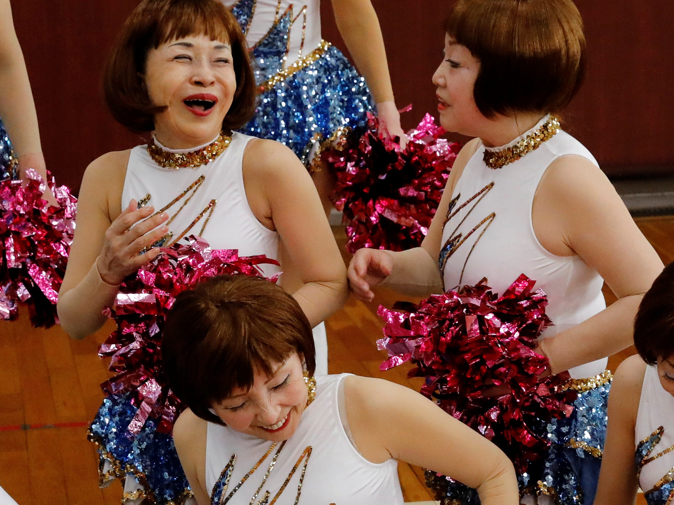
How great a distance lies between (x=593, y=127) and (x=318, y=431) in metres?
5.00

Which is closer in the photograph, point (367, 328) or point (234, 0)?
point (234, 0)

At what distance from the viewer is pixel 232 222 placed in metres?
2.97

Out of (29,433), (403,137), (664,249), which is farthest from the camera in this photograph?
(664,249)

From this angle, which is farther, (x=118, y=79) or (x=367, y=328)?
(x=367, y=328)

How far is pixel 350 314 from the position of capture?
585 centimetres

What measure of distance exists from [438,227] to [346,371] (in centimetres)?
186

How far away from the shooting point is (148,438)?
9.94 feet

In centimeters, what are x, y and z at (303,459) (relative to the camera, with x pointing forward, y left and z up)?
(264, 5, -32)

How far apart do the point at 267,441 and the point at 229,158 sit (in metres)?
0.57

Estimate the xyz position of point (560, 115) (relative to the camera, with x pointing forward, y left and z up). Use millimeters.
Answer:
(5174, -658, 404)

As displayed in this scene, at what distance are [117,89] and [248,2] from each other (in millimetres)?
956

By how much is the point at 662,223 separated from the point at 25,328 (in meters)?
2.75

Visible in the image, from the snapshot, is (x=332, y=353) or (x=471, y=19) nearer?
(x=471, y=19)

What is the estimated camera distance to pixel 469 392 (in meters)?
2.87

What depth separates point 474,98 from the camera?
9.70 feet

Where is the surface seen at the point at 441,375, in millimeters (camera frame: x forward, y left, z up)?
(2894, -174, -206)

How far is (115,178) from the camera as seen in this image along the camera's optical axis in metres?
3.08

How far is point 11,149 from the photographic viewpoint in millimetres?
3642

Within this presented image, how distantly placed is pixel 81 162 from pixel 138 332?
4.33m

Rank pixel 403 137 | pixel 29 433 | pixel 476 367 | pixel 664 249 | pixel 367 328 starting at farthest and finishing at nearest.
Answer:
pixel 664 249, pixel 367 328, pixel 29 433, pixel 403 137, pixel 476 367

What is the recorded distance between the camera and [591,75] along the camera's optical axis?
7.40 metres

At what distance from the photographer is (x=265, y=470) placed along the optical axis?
2.64 metres
